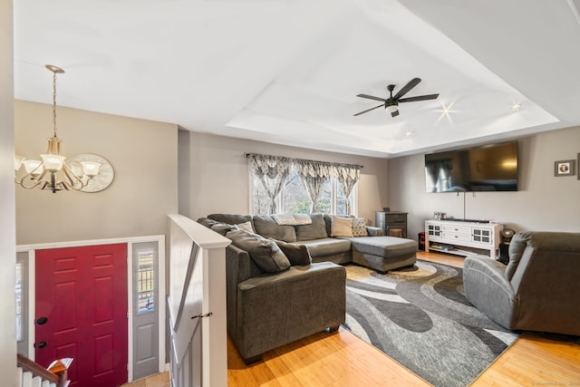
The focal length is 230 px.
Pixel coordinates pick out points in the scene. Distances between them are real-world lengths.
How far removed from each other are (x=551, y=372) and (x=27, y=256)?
4861 millimetres

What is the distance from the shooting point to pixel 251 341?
184 cm

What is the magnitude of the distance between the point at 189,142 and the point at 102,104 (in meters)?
1.35

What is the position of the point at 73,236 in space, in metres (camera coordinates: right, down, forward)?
(-2.52, 0.50, 2.64)

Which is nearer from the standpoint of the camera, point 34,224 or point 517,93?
point 34,224

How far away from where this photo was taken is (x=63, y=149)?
2.63 m

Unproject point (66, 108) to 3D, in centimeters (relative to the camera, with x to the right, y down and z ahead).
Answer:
(-262, -100, 266)

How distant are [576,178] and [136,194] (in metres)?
6.79

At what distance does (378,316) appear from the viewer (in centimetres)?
254

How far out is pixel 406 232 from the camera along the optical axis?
5.72m

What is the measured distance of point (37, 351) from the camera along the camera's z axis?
242 cm

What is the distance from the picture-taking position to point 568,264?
1941 millimetres

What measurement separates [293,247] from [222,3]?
1981mm

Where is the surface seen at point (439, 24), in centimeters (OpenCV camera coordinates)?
(97, -108, 146)

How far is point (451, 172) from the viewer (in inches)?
199

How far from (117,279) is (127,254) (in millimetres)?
313

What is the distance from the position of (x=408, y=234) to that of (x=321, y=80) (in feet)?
16.9

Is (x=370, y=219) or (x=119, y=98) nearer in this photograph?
(x=119, y=98)

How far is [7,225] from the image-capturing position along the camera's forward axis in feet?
1.77

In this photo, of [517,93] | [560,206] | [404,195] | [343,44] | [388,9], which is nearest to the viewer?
[388,9]

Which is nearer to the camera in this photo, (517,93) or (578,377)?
(578,377)

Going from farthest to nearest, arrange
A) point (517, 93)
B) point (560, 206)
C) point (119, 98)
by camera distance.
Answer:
1. point (560, 206)
2. point (517, 93)
3. point (119, 98)

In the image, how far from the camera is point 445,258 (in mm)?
4820
